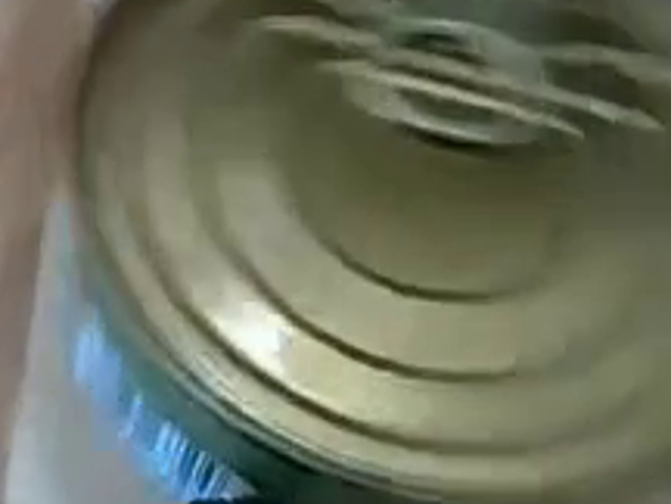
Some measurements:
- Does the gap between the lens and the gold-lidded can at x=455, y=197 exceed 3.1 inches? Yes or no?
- yes
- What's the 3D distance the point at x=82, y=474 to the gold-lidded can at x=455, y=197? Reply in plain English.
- It comes to 2.2 inches.
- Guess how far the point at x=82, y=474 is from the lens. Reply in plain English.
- Close to 4.8 inches.
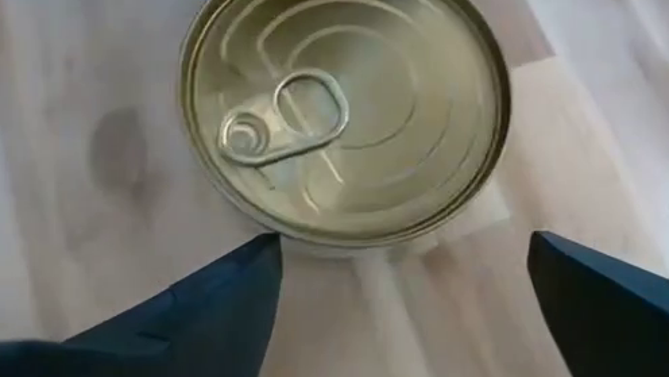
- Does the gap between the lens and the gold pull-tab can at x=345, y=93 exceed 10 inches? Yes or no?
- no
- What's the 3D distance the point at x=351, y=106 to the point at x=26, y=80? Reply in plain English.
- It comes to 4.1 inches.
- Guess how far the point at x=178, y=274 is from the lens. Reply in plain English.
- Close to 5.1 inches.
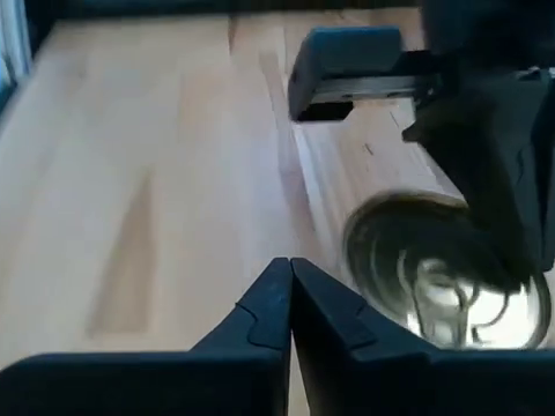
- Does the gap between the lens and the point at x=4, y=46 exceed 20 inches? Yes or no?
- no
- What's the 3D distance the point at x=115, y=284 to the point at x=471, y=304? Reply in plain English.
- It comes to 6.9 inches.
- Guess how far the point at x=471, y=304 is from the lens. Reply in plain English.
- Close to 6.7 inches.
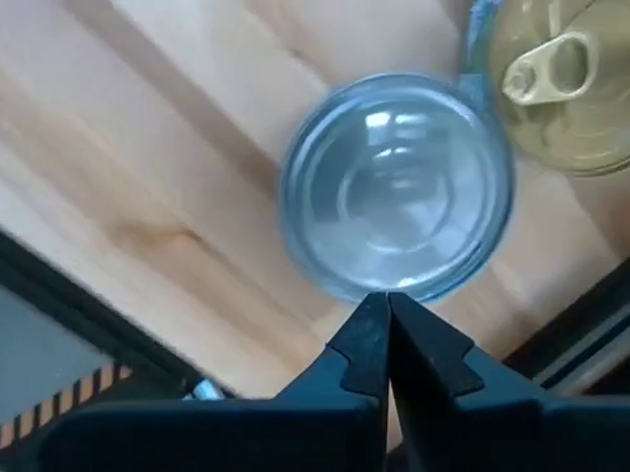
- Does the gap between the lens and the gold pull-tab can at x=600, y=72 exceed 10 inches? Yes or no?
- no
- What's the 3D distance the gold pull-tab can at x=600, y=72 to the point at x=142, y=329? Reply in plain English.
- It comes to 8.9 inches.
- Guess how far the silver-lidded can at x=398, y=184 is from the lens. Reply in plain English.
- Close to 7.0 inches.
